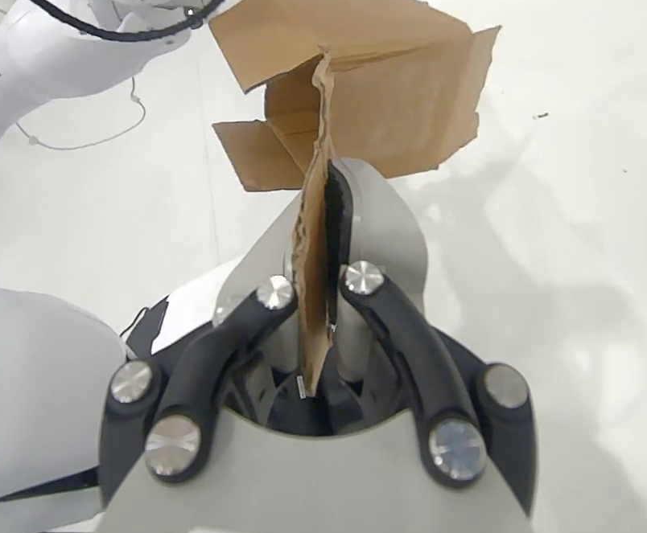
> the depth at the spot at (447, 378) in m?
0.073
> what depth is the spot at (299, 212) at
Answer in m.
0.102
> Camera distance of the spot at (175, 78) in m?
1.905
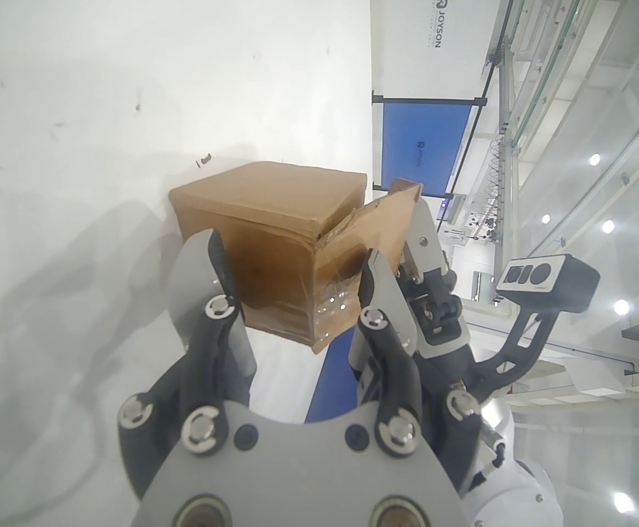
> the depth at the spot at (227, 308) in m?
0.091
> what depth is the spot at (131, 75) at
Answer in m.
0.094
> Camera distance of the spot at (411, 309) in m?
0.190
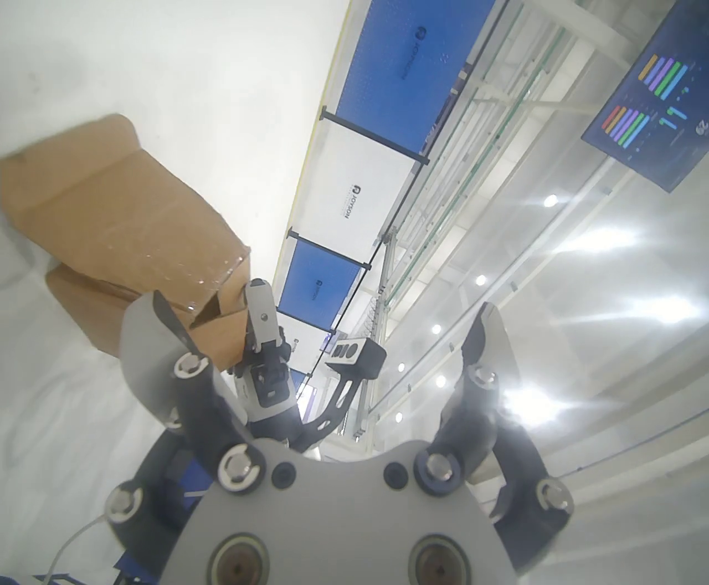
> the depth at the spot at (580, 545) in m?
3.349
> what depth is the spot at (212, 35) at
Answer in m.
0.164
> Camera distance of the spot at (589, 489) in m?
3.416
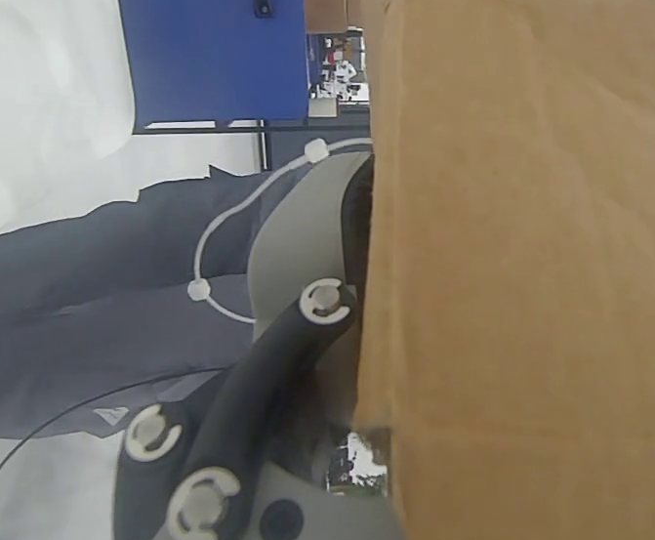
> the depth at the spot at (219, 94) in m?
0.597
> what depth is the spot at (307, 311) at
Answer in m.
0.087
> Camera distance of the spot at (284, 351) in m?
0.083
